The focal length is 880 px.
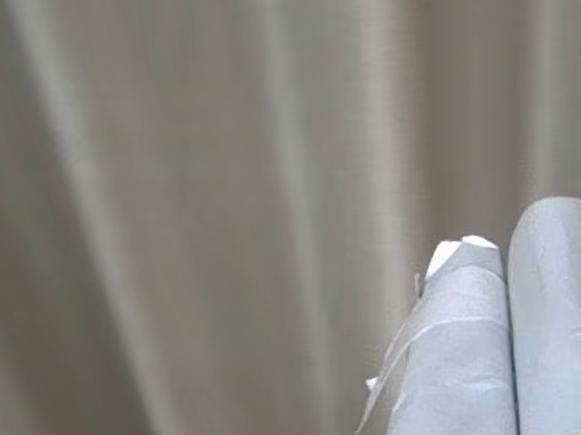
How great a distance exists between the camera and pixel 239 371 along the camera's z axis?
0.650 m

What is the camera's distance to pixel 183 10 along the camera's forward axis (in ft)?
1.719

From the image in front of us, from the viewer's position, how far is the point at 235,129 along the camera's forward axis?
1.879ft

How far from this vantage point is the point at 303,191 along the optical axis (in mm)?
586

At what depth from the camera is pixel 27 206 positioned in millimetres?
633

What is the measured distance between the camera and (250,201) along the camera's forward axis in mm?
601

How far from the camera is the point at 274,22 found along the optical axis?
52.6cm
